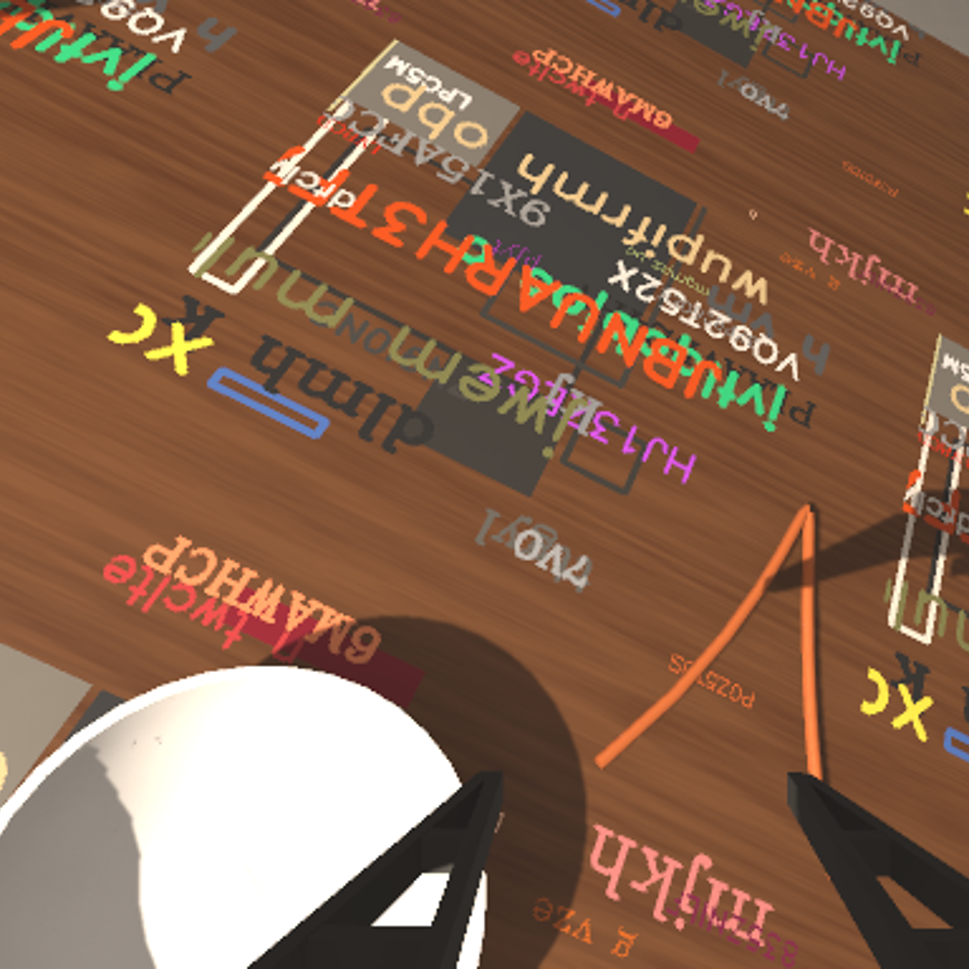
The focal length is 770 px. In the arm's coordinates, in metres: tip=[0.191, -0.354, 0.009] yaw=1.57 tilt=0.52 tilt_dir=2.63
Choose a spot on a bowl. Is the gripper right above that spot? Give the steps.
Bowl: at (203, 826)
Spot straight below the gripper: (535, 809)
Error right in the image ≈ -0.091 m
Error up in the image ≈ -0.006 m
Image right, in the arm's axes = (cos(yaw), sin(yaw)) = (cos(1.57), sin(1.57)) = (0.001, 1.000)
Image up, in the arm's axes = (-sin(yaw), cos(yaw)) = (-1.000, 0.001)
Move = error right × image right + error up × image up = -0.091 × (0.001, 1.000) + (-0.006) × (-1.000, 0.001) = (0.006, -0.091) m
Target = tip + move = (0.191, -0.354) + (0.006, -0.091) = (0.197, -0.445) m
Length of the move = √(0.006² + (-0.091)²) = 0.091 m
Lined up (within 0.02 m)? 0.091 ≥ 0.02, so no
